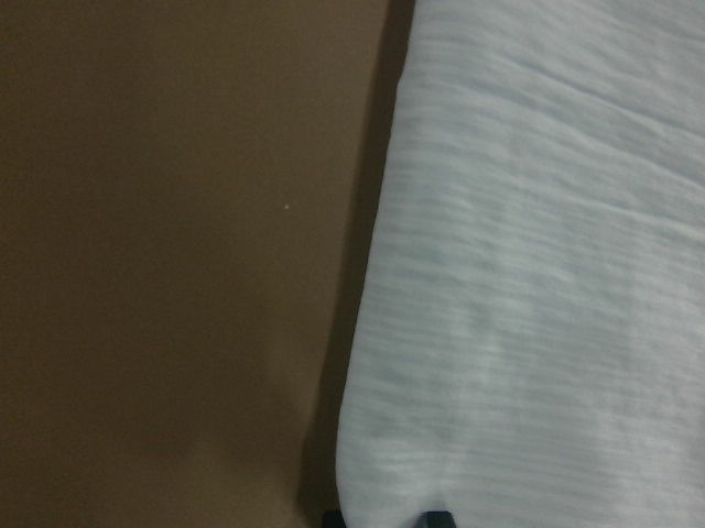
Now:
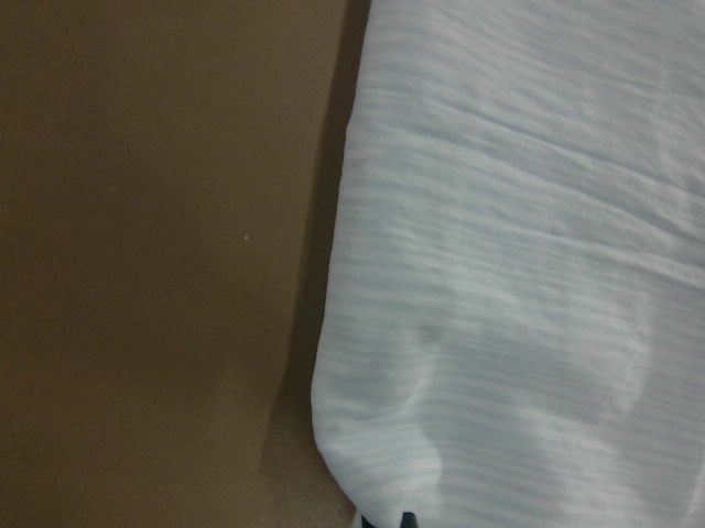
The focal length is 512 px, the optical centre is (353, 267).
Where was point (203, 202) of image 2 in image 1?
[240, 163]
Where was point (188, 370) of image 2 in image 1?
[221, 346]
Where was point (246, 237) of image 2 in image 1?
[285, 202]
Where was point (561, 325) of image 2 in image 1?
[625, 307]
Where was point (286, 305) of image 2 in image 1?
[328, 278]
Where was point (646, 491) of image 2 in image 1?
out of view
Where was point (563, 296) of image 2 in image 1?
[629, 276]
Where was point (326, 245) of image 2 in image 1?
[372, 214]
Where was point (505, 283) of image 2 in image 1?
[566, 259]
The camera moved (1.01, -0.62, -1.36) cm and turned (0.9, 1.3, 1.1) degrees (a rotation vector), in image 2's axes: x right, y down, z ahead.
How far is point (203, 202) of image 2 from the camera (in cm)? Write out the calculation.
Match in image 1: (240, 163)
Lens distortion: small
With the camera's turn undone = (240, 163) rotated by (-0.9, -1.3, -1.1) degrees = (226, 173)
Shift in y = 173 - 202 = -29 px
Pixels from centre = 173 - 267 = -94 px
Depth = (focal length · move down - pixels from centre · move ahead) / shift = (512 · (-0.62) - (-94) · (-1.36)) / (-29) = (-317.44 - 127.84) / (-29) = -445.28 / (-29) = 15.4 cm
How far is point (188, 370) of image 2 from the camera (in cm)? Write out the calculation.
Match in image 1: (221, 346)
Lens distortion: small
With the camera's turn undone = (221, 346) rotated by (-0.9, -1.3, -1.1) degrees = (210, 357)
Shift in x = 210 - 188 = 22 px
Pixels from centre = 210 - 353 = -143 px
Depth = (focal length · move right - pixels from centre · move ahead) / shift = (512 · 1.01 - (-143) · (-1.36)) / 22 = (517.12 - 194.48) / 22 = 322.64 / 22 = 14.7 cm
